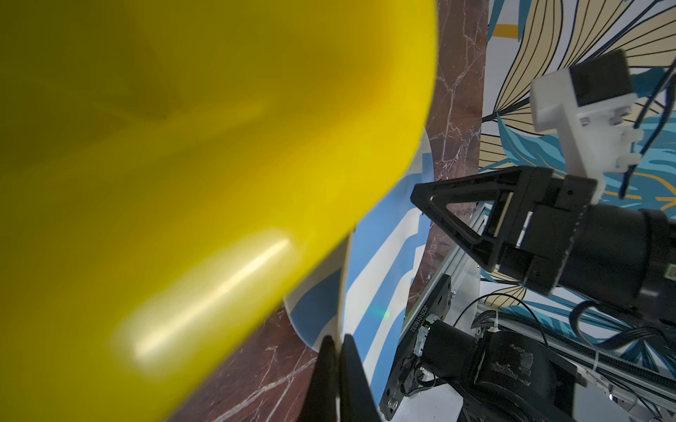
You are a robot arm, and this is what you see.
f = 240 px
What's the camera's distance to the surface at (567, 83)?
Somewhere near 16.1 centimetres.
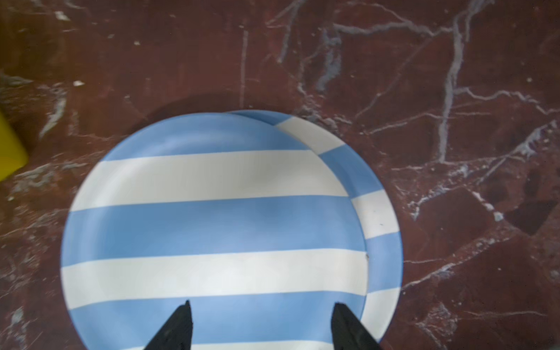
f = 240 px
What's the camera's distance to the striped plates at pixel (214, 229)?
Somewhere near 16.0 centimetres.
